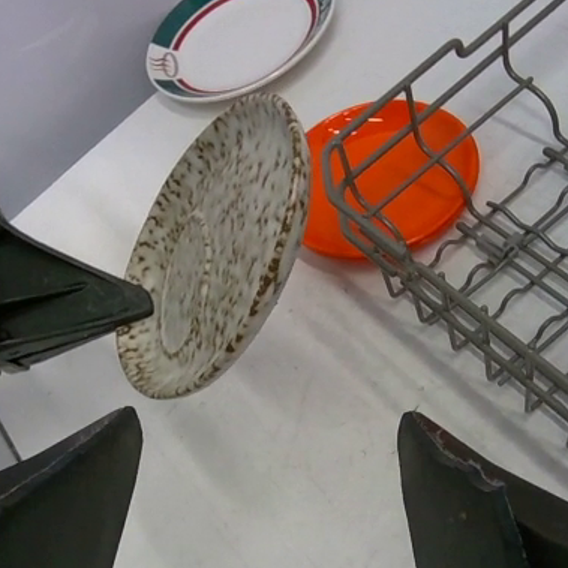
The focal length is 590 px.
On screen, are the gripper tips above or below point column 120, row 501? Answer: above
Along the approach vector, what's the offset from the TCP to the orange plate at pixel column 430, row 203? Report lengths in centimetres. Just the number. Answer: 27.0
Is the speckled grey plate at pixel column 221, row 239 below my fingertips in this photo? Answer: no
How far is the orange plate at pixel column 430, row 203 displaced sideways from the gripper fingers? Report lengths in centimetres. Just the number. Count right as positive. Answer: +10.3
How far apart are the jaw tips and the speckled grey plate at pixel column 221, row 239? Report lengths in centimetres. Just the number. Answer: 10.6
